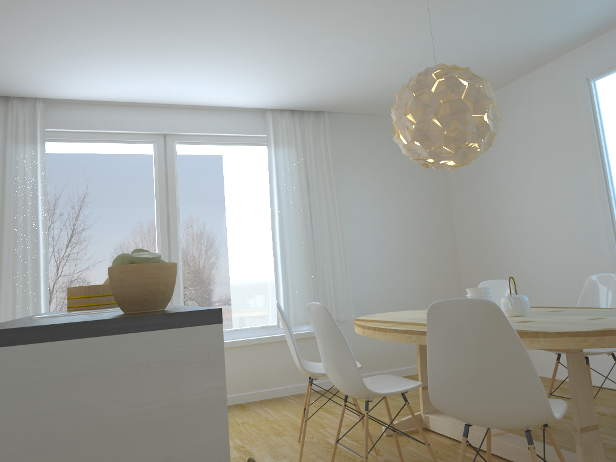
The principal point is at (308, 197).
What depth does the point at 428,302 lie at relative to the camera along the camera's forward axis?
558 cm

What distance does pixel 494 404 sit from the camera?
1815 millimetres

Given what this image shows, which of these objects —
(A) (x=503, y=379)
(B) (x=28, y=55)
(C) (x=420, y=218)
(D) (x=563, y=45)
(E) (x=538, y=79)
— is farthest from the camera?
(C) (x=420, y=218)

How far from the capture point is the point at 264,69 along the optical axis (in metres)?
4.25

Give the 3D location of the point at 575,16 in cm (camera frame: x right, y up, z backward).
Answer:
(191, 129, -379)

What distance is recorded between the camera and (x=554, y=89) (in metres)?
4.57

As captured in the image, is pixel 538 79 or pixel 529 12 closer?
pixel 529 12

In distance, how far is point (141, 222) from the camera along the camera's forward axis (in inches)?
187

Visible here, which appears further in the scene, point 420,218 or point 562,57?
point 420,218

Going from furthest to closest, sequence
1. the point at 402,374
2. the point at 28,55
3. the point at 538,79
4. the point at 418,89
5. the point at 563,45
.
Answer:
the point at 402,374
the point at 538,79
the point at 563,45
the point at 28,55
the point at 418,89

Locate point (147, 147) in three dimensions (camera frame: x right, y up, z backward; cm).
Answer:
(-148, 46, -489)

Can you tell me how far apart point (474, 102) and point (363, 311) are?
2909 millimetres

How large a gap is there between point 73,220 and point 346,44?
2.72 meters

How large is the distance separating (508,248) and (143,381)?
448cm

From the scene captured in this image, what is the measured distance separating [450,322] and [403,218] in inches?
151

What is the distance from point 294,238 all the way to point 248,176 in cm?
76

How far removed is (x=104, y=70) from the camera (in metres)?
4.01

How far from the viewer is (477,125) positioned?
9.65ft

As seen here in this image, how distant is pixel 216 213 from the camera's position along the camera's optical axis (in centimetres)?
502

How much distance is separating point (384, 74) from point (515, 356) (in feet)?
10.6

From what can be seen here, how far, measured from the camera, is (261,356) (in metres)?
4.84

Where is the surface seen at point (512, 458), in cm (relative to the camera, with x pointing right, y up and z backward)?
(104, -134, -272)

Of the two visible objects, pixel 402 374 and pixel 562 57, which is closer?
pixel 562 57
